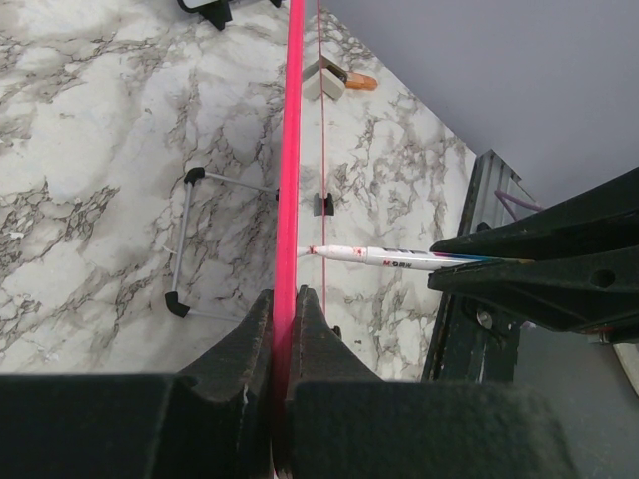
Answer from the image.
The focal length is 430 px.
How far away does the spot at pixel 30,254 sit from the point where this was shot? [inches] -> 12.6 inches.
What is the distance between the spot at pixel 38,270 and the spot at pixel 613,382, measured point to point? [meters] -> I get 0.856 meters.
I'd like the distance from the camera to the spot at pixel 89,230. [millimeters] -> Its depth is about 354 millimeters.
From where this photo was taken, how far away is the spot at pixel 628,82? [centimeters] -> Looks like 69.3 centimeters.
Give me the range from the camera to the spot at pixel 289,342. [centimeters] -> Looks like 9.4 centimeters.
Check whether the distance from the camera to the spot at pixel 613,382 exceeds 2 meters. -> Nope
